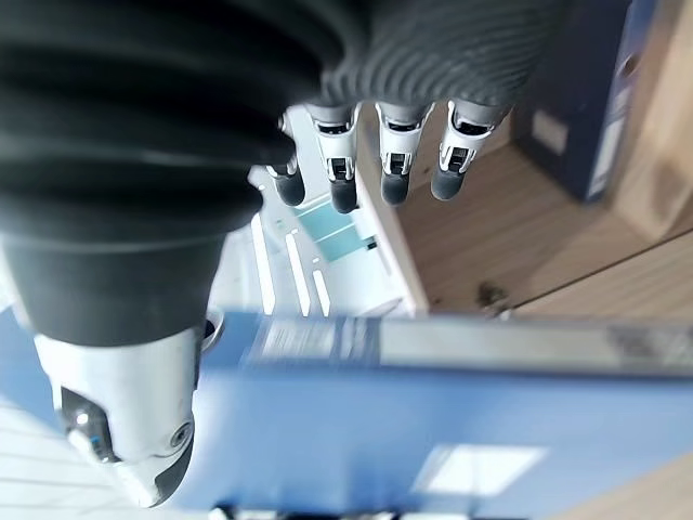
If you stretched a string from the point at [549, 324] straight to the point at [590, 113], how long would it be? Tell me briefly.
approx 20.1 in
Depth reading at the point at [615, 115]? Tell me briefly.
Somewhere near 18.5 in.
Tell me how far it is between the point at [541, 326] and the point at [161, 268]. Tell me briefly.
Roughly 6.4 in.
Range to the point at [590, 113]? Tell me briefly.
Depth: 19.5 in.
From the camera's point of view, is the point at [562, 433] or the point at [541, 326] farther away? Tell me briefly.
The point at [562, 433] is farther.
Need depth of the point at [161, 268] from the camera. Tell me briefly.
Depth: 2.4 in.
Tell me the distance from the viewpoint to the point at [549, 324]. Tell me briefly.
It's about 6.2 in away.
